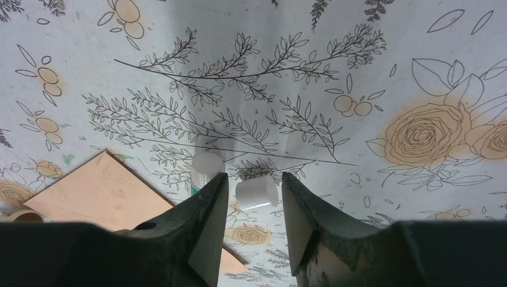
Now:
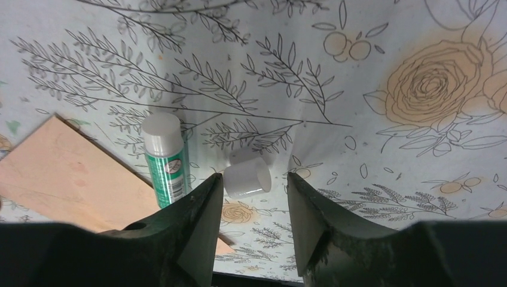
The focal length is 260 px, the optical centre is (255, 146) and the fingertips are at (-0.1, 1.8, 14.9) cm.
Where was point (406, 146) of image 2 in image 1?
[403, 182]
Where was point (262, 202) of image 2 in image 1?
[276, 226]
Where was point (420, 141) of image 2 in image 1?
[415, 178]
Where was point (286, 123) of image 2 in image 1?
[300, 162]
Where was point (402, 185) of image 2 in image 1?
[401, 214]
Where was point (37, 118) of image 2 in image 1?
[90, 153]
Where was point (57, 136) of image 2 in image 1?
[105, 167]
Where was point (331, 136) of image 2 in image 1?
[339, 173]
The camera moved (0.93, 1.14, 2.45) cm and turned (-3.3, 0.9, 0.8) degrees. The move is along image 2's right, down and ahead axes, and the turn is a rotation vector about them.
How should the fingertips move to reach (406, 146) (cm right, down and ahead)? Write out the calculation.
Match in image 1: (403, 182)
Lens distortion: small
Without the rotation = (403, 182) rotated by (3.3, -0.9, -0.8) degrees = (397, 165)
Disparity in y = 165 - 146 = 19 px
Pixels from centre = 165 - 146 = 19 px
Depth = (focal length * move down - pixels from centre * move ahead) / disparity = (260 * 1.14 - 19 * 2.45) / 19 = (296.4 - 46.55) / 19 = 249.85 / 19 = 13.2 cm
Right of the camera = (x - centre x) * depth / focal length = (406 - 255) * 13.2 / 260 = 7.7 cm
Down from the camera = (y - centre y) * depth / focal length = (146 - 146) * 13.2 / 260 = 0.0 cm
Offset = (right, down, depth) - fingertips = (7.7, 0.0, 13.2) - (-0.1, 1.8, 14.9) = (7.8, -1.8, -1.7) cm
Between the fingers? no
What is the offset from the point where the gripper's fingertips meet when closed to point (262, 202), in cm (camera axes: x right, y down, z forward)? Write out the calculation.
Match in image 1: (276, 226)
Lens distortion: small
Without the rotation = (276, 226) rotated by (3.3, -0.9, -0.8) degrees = (273, 210)
Disparity in x = 273 - 262 = 11 px
Pixels from centre = 273 - 255 = 18 px
Depth = (focal length * move right - pixels from centre * move ahead) / disparity = (260 * 0.93 - 18 * 2.45) / 11 = (241.8 - 44.1) / 11 = 197.7 / 11 = 18.0 cm
Right of the camera = (x - centre x) * depth / focal length = (262 - 255) * 18.0 / 260 = 0.5 cm
Down from the camera = (y - centre y) * depth / focal length = (202 - 146) * 18.0 / 260 = 3.9 cm
Offset = (right, down, depth) - fingertips = (0.5, 3.9, 18.0) - (-0.1, 1.8, 14.9) = (0.6, 2.1, 3.1) cm
Between the fingers? no
